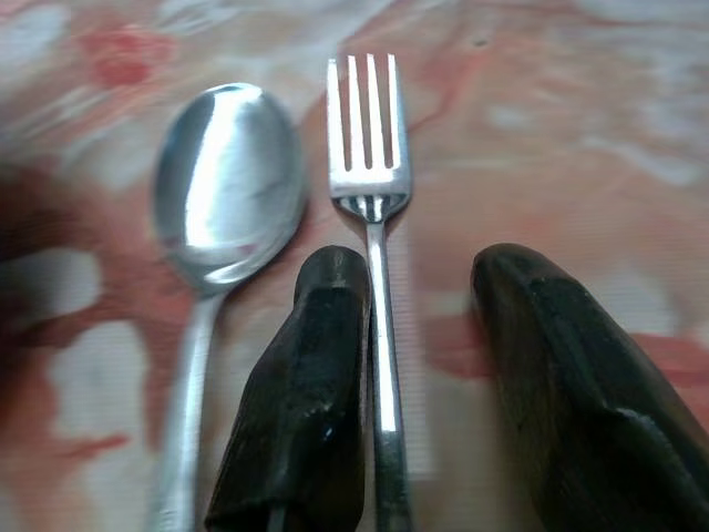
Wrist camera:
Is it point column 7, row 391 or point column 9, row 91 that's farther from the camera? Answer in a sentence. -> Point column 9, row 91 is more distant.
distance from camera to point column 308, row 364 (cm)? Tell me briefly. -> 6.8 centimetres, roughly.
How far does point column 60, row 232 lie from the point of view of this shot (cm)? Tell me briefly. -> Around 11.9 centimetres.
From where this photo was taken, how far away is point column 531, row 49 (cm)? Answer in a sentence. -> I'd say 15.1 centimetres.
